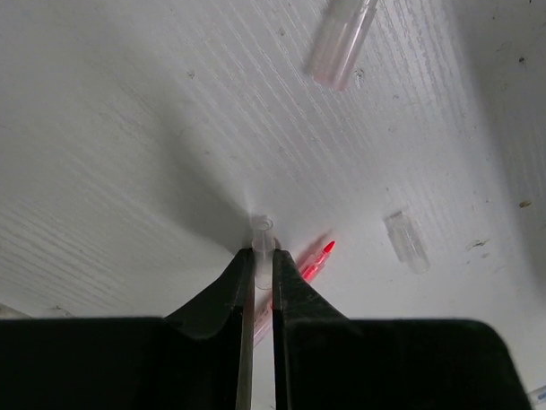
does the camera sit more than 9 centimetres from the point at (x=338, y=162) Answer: yes
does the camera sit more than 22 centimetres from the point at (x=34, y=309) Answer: no
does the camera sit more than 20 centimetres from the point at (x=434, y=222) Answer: no
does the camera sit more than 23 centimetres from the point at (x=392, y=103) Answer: no
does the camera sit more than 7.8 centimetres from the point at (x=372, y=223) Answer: yes
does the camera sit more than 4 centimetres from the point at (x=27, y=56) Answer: yes
